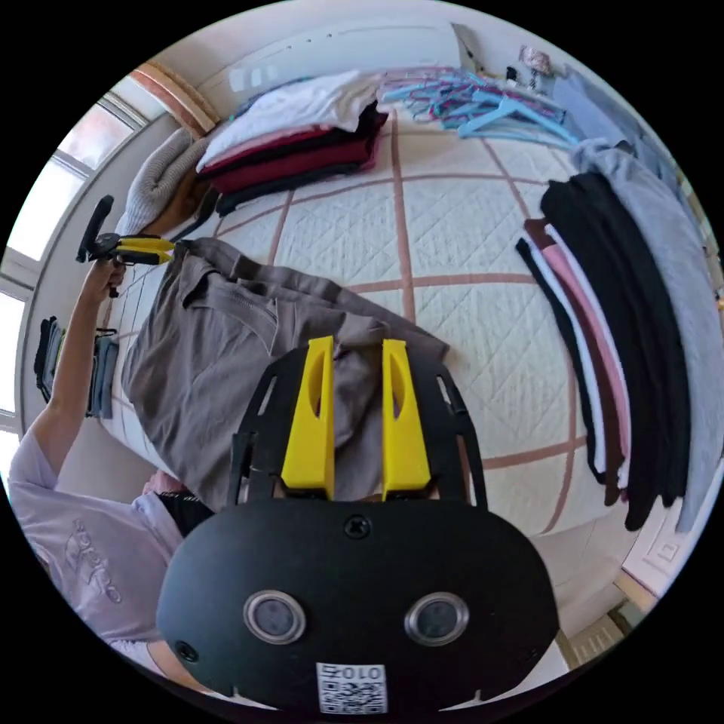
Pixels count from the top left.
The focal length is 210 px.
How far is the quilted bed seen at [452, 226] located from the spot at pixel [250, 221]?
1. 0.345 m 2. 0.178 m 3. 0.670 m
1
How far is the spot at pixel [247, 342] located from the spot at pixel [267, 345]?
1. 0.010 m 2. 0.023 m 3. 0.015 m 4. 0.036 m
4
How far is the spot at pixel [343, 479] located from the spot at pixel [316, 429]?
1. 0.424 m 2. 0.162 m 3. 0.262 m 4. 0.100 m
2
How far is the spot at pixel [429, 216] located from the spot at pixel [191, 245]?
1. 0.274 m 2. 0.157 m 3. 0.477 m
3
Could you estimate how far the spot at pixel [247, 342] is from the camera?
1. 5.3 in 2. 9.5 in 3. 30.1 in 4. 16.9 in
2
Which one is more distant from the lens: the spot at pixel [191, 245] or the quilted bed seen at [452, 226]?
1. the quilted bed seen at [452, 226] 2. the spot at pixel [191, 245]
2
